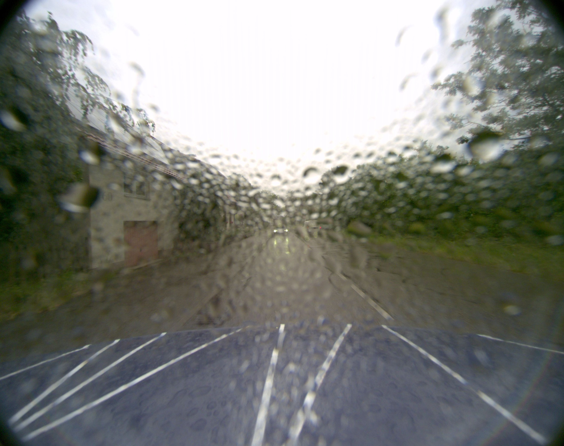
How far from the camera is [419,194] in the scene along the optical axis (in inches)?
479

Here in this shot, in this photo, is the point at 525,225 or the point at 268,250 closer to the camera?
the point at 525,225

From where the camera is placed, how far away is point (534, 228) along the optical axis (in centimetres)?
727

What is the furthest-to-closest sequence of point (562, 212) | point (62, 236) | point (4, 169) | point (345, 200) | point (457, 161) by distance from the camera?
point (345, 200)
point (457, 161)
point (562, 212)
point (62, 236)
point (4, 169)

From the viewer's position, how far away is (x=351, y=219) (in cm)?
2187

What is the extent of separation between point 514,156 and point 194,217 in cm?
1488

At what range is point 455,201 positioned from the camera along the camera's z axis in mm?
10911

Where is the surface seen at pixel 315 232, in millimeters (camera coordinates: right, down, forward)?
(3932, 838, 23826)

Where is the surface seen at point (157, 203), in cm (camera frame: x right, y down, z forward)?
(-595, -105, 939)

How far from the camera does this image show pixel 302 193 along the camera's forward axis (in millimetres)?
73178

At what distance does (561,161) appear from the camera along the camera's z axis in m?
6.99

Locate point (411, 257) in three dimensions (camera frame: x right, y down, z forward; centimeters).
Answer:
(613, 155, 947)

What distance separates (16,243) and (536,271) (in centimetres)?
1321

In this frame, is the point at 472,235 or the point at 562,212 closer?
the point at 562,212

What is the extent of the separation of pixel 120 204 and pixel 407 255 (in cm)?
1262

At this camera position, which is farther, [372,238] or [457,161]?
[372,238]

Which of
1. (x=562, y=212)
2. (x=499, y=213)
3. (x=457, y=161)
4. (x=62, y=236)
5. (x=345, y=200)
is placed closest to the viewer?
(x=62, y=236)

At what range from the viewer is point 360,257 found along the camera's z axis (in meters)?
9.07

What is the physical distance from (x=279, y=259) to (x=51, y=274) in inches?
282

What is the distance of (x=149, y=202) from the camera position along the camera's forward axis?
8752 mm

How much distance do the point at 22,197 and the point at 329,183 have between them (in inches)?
1573

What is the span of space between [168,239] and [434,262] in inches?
488

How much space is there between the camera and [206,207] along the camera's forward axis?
34.8ft
